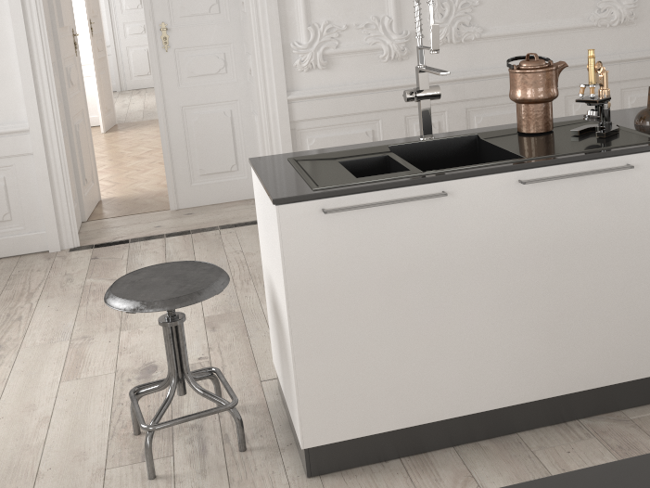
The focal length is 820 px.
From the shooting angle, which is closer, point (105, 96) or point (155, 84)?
point (155, 84)

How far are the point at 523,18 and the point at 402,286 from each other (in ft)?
11.4

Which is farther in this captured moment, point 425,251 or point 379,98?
point 379,98

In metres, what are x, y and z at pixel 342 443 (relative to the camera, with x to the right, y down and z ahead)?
(0.06, 0.61, 2.61)

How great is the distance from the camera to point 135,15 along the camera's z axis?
13400 millimetres

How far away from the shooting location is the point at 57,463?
112 inches

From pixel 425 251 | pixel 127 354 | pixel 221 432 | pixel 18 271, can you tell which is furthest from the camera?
pixel 18 271

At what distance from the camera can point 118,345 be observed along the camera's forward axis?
371 centimetres

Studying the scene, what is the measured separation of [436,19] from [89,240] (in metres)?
2.65

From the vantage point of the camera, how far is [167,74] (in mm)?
5556

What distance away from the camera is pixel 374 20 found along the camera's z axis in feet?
16.9

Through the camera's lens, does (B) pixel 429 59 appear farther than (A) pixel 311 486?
Yes

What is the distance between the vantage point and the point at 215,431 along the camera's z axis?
2932 millimetres

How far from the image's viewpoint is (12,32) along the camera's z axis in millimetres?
4767

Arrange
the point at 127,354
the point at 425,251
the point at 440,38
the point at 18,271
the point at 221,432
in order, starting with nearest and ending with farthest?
1. the point at 425,251
2. the point at 221,432
3. the point at 127,354
4. the point at 18,271
5. the point at 440,38

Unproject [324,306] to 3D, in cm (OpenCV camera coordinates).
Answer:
(0, 18, 246)

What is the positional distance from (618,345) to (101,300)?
103 inches

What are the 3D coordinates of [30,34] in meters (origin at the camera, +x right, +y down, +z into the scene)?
(-1.74, -1.23, 4.77)

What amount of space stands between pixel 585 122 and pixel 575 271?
687 mm

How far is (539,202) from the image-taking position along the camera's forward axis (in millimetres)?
2508

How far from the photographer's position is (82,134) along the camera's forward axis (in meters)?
5.82

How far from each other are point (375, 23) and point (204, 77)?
1281mm

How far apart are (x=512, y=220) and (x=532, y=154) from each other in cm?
25
